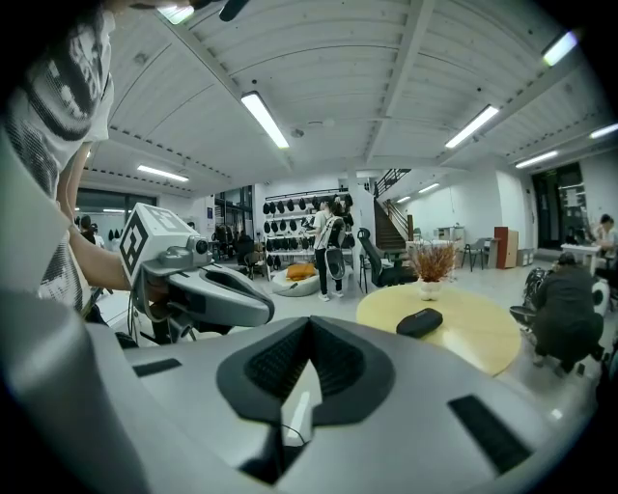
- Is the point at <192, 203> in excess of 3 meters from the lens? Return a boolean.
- True
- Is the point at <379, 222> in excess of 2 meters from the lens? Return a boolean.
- True
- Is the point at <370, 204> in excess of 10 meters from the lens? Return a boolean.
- False
